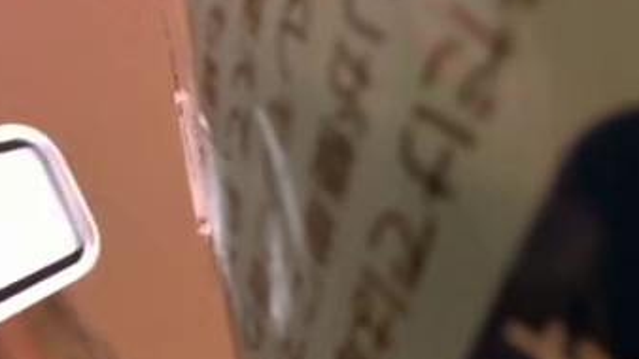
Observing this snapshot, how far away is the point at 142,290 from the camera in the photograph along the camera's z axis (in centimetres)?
41.9

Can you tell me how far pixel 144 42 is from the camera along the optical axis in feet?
1.308

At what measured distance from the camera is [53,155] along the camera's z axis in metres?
0.356

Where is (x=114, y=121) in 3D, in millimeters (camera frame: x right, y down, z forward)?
(-129, -36, 405)

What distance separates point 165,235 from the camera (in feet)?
1.361

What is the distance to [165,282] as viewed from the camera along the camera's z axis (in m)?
0.419

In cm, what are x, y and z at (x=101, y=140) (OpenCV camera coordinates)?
(-13.8, -2.4, 40.6)

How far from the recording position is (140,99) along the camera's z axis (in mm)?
403

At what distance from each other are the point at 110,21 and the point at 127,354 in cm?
21.9

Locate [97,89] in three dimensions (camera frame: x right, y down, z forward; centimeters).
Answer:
(-13.9, -5.6, 40.2)

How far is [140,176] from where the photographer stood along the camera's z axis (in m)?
0.409

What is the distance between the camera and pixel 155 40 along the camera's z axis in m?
0.399

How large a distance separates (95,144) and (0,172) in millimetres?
87

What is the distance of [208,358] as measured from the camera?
0.426m
